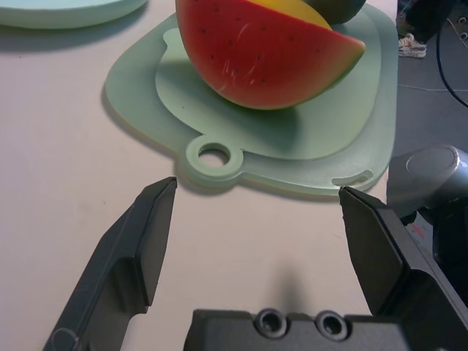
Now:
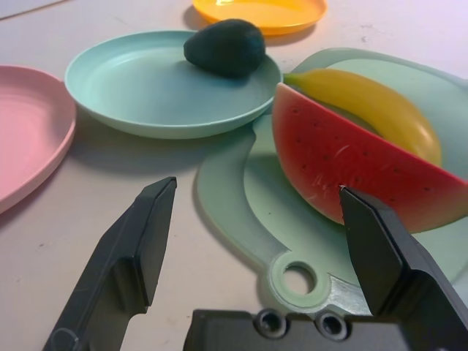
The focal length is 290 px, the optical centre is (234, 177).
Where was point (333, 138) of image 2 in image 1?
[234, 20]
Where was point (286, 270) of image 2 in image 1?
[201, 151]
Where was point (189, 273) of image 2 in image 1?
[102, 165]
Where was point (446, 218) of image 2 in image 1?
[333, 75]
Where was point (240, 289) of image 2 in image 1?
[158, 172]
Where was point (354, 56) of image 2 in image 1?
out of view
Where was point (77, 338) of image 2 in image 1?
on the gripper
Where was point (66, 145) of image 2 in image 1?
out of view
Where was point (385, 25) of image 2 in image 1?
out of view
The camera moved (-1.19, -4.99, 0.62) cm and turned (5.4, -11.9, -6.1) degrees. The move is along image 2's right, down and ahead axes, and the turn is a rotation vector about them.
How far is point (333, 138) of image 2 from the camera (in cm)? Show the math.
Match in image 1: (234, 20)
Lens distortion: small
Corrected for the turn = (234, 20) rotated by (-5.4, 11.9, 6.1) degrees = (309, 54)
Disparity in y = 54 - 138 = -84 px
Pixels from centre = 54 - 177 = -123 px
Depth = (focal length * move down - pixels from centre * move ahead) / disparity = (290 * (-4.99) - (-123) * 0.62) / (-84) = (-1447.1 - (-76.26)) / (-84) = -1370.84 / (-84) = 16.3 cm
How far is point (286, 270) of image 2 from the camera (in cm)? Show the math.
Match in image 1: (201, 151)
Lens distortion: small
Corrected for the turn = (201, 151) rotated by (-5.4, 11.9, 6.1) degrees = (263, 178)
Disparity in y = 178 - 270 = -92 px
Pixels from centre = 178 - 177 = 1 px
Depth = (focal length * move down - pixels from centre * move ahead) / disparity = (290 * (-4.99) - 1 * 0.62) / (-92) = (-1447.1 - 0.62) / (-92) = -1447.72 / (-92) = 15.7 cm
